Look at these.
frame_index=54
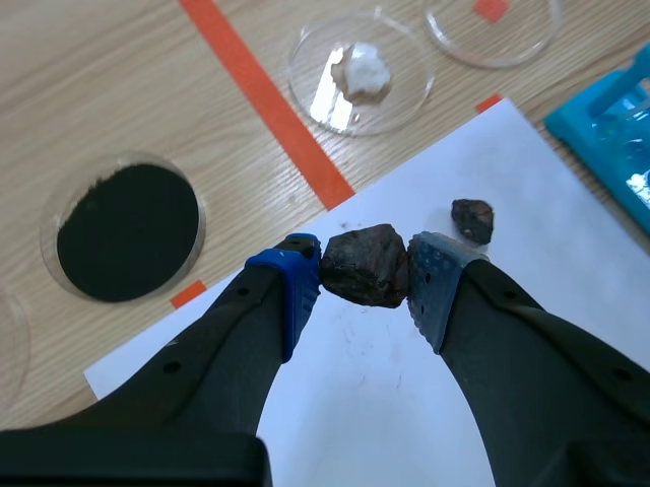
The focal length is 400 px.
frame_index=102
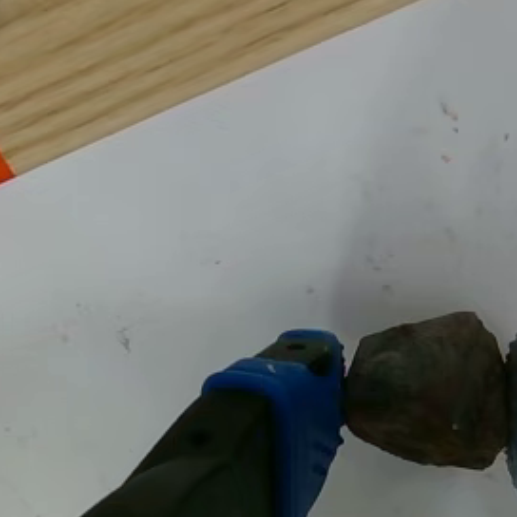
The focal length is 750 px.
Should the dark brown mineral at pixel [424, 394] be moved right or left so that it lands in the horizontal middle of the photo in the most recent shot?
Left
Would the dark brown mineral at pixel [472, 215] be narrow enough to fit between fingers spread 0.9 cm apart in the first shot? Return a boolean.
False
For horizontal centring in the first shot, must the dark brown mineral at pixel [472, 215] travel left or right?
Left
